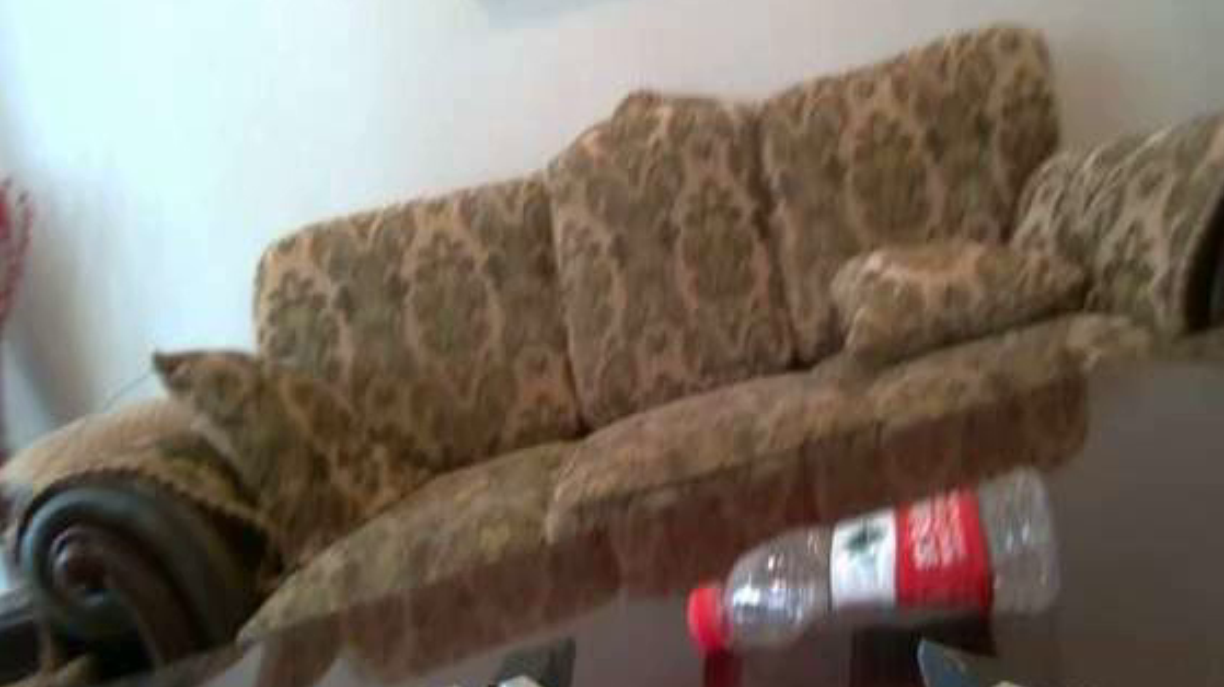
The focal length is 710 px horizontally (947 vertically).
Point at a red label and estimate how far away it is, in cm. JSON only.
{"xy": [944, 556], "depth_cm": 41.2}
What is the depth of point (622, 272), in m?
1.722
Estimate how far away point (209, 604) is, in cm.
117.7
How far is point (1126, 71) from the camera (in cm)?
203.8
